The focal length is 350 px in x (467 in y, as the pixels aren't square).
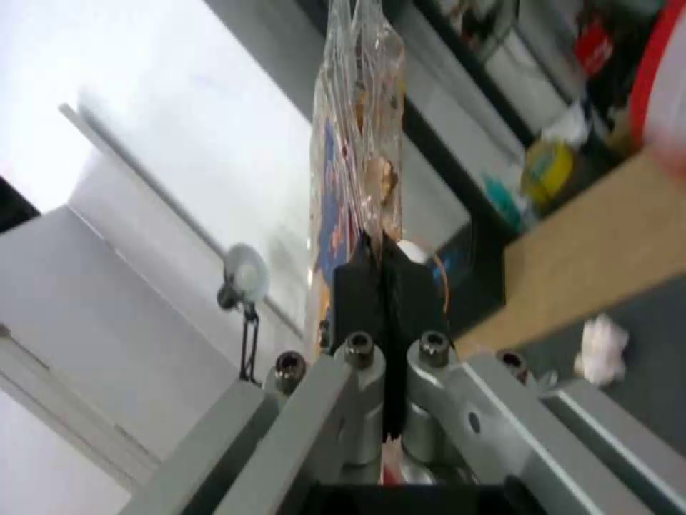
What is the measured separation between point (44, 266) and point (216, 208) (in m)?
0.597

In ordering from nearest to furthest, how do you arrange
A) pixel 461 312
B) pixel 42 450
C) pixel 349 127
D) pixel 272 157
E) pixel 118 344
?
pixel 349 127
pixel 461 312
pixel 272 157
pixel 42 450
pixel 118 344

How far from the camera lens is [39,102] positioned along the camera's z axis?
1063 millimetres

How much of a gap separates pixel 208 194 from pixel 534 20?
1.871 metres

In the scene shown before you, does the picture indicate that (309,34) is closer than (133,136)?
Yes

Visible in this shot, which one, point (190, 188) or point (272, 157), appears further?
point (190, 188)

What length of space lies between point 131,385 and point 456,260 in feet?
3.425

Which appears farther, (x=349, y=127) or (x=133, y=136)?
(x=133, y=136)

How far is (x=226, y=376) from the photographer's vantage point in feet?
4.305

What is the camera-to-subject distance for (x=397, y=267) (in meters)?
0.123

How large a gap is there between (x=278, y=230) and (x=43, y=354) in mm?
738

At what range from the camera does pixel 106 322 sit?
114.1cm

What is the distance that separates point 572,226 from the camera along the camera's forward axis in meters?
0.578

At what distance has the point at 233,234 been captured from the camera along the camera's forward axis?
1064 mm

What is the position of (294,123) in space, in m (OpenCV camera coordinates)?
(-0.110, -0.224, 0.770)

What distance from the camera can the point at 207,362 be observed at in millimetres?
1284

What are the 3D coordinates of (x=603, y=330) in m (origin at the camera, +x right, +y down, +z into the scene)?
(0.297, 0.062, 0.396)

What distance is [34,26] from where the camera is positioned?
92.5cm

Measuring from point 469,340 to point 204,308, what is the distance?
3.107 ft

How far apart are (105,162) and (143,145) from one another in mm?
177

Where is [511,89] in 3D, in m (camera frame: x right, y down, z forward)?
(0.717, -0.540, 1.480)

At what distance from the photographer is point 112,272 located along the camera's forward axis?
48.07 inches

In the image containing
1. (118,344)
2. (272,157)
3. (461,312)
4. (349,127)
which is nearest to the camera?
(349,127)
